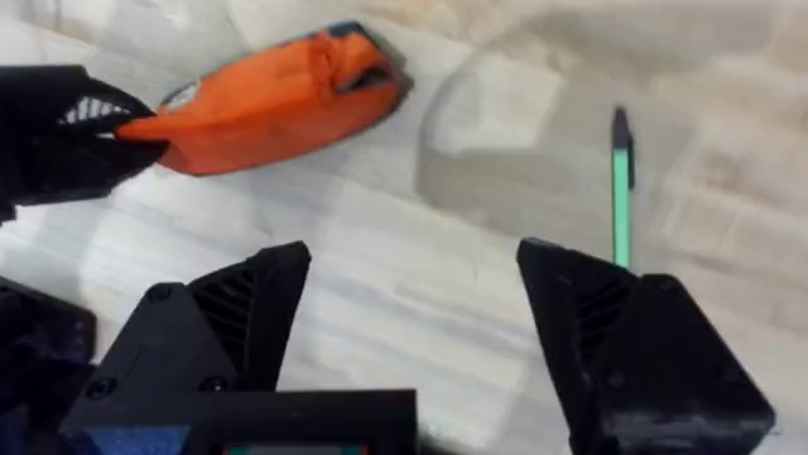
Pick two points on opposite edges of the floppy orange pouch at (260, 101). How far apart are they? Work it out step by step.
Actual span ≈ 7.7 cm
Edge pixels: (244, 58), (281, 158)
Span in pixels = √((281 - 244)² + (158 - 58)²) = 107 px
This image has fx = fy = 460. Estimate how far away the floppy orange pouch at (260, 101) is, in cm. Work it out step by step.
Depth = focal length × actual span / span in pixels = 460 × 7.7 / 107 = 33.1 cm
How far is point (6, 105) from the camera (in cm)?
29.0
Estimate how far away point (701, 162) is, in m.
0.358
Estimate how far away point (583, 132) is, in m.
0.368
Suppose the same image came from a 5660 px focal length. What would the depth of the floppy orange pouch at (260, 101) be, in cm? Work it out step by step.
Depth = focal length × actual span / span in pixels = 5660 × 7.7 / 107 = 407.3 cm
